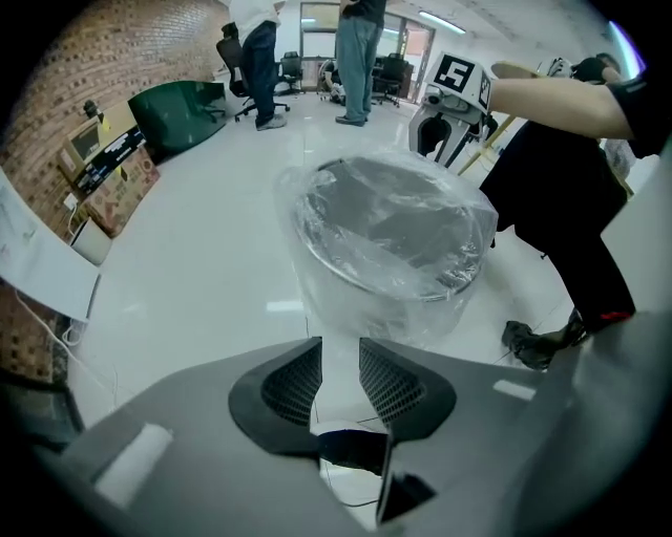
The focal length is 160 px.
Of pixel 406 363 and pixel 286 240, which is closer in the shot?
pixel 406 363

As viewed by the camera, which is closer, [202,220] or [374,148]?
[202,220]

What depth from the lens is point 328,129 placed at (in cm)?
108.2

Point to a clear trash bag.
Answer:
[391,226]

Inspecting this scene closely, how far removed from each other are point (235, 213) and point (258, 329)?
1.520ft

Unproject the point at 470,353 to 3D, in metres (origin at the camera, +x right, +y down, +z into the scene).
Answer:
(0.397, 0.273, 0.355)

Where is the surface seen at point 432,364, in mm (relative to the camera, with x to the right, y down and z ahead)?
(42, 46, 59)

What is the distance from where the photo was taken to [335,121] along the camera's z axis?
1.245m

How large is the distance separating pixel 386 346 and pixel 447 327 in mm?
446

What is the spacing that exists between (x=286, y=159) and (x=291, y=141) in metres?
0.317

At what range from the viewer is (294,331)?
37.1 centimetres

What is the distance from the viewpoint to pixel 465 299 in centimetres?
44.0

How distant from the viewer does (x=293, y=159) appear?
0.774 meters

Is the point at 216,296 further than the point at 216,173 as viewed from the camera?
No

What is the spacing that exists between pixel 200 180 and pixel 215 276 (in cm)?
70.7

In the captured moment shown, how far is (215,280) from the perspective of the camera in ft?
1.358

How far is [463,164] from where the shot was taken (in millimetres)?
1045

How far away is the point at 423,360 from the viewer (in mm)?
64
